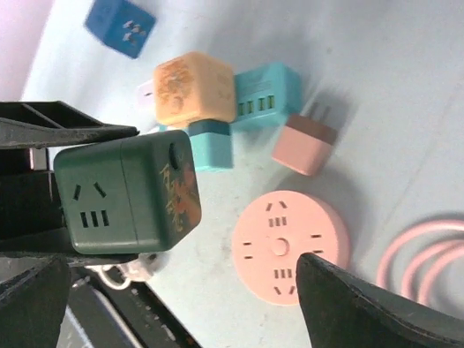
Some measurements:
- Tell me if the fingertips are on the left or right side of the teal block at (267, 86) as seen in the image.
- left
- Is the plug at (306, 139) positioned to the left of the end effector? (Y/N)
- N
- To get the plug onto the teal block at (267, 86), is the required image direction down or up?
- up
